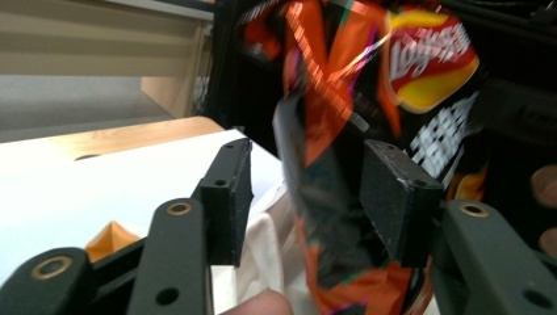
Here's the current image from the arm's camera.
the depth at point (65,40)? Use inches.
48.9 in.
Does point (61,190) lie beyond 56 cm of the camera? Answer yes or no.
No.
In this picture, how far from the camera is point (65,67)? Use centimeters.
129.8 cm.
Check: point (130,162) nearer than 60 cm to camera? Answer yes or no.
Yes.
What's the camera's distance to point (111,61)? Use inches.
56.5 in.
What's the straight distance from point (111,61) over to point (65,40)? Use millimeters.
215 mm.
